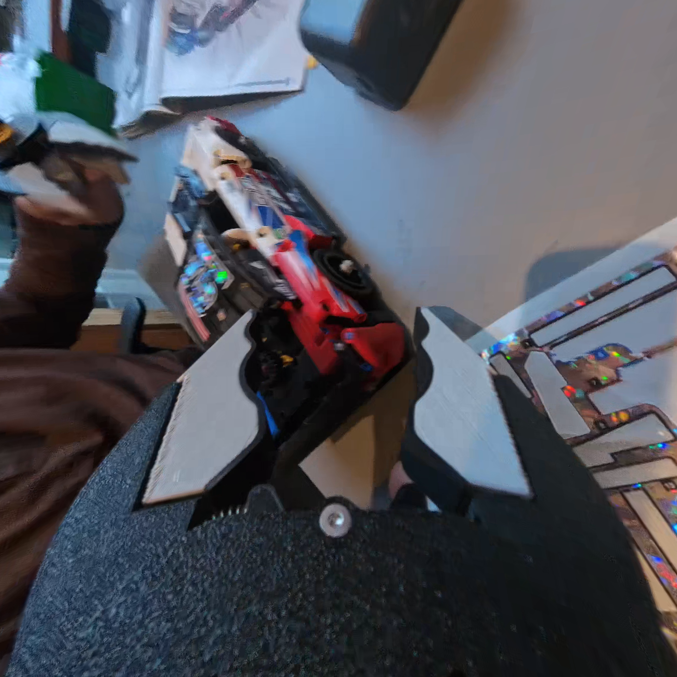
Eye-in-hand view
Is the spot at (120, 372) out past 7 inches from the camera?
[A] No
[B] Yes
[B] Yes
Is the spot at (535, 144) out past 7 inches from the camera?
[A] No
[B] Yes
[A] No
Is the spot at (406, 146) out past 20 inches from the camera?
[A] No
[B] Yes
[A] No
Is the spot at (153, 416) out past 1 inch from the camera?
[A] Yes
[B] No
[A] Yes
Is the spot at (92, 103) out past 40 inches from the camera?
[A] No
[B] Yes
[A] No
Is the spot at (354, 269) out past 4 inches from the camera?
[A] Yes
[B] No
[A] Yes
